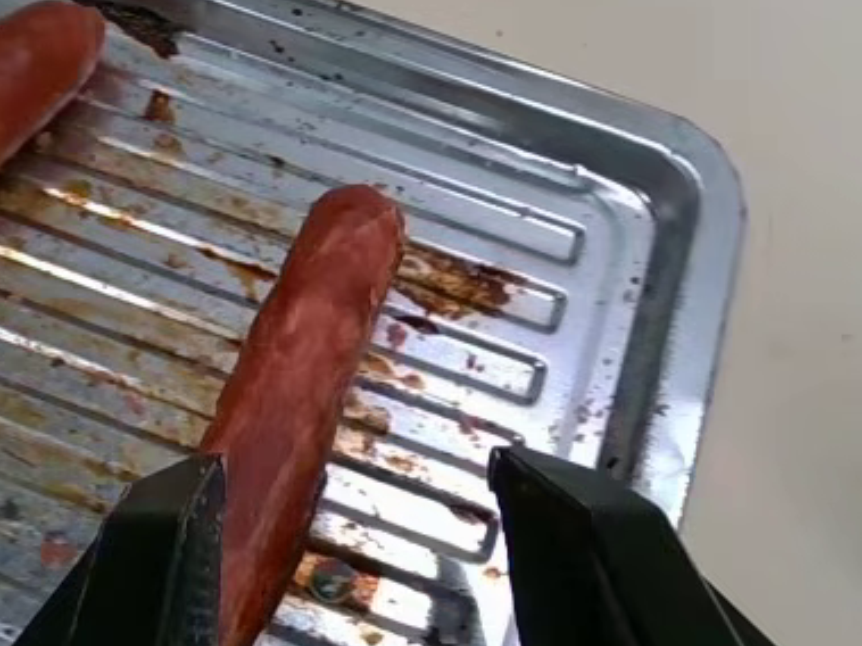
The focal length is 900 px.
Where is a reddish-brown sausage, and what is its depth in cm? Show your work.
Location: (274, 428)
Opposite edges: (206, 437), (322, 475)
Size in the image = sqrt((322 - 206)^2 + (475 - 437)^2) = 122 px
True size: about 1.8 cm
Depth = focal length * true size / size in the image = 900 * 1.8 / 122 = 13.3 cm
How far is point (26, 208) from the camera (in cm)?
15.7
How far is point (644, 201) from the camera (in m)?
0.170
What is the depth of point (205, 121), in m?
0.170
